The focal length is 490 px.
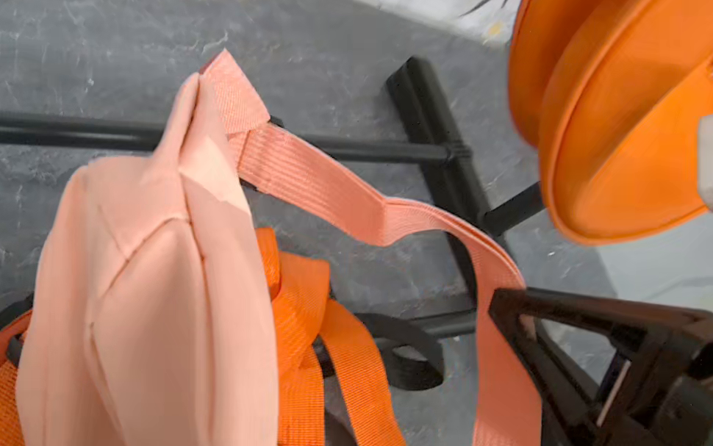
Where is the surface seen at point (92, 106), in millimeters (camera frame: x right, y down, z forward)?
(-190, -79, 326)

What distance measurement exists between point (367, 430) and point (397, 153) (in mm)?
233

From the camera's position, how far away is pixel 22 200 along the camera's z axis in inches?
10.60

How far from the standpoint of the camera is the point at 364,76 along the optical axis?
53.2 cm

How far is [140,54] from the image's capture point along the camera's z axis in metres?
0.371

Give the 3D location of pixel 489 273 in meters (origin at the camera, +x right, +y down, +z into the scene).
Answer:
(0.060, 0.023, 0.256)

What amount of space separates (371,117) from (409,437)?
11.13 inches

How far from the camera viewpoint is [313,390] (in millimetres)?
301

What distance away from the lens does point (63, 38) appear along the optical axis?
335 millimetres

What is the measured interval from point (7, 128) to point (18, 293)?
0.305ft

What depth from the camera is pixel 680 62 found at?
21.9cm

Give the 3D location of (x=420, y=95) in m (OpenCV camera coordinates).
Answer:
(0.058, -0.119, 0.525)

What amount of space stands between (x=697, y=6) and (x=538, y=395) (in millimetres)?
151

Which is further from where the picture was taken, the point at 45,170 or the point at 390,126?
the point at 390,126

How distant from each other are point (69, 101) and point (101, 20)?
8.3 cm

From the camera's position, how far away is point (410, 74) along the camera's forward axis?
1.750 feet

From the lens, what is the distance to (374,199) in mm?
243

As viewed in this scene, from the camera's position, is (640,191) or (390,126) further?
(390,126)

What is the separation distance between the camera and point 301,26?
19.94 inches

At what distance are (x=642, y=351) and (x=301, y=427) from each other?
18.0 cm
